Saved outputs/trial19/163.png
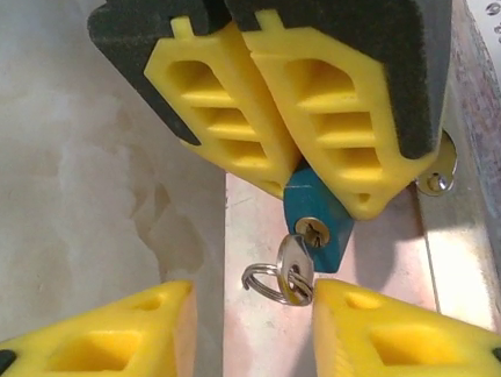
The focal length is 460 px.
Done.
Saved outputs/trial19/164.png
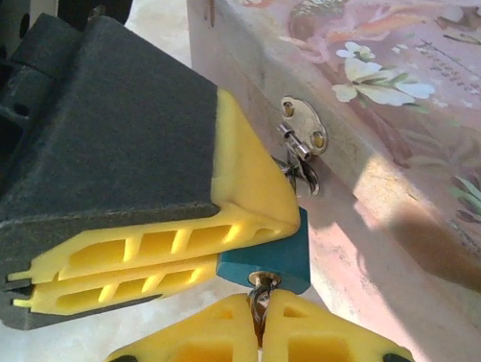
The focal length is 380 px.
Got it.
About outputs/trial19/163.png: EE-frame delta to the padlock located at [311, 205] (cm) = 1.2 to the right, then 1.6 up, then 1.2 forward
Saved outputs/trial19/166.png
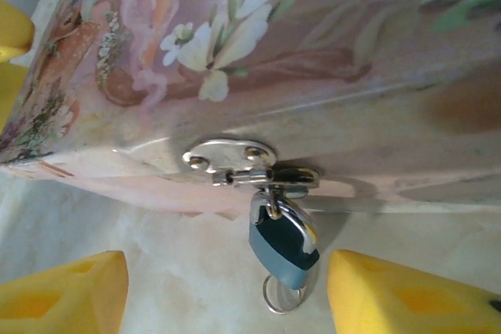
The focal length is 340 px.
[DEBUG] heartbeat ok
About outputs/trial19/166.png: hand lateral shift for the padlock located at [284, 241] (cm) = 1.5 to the right
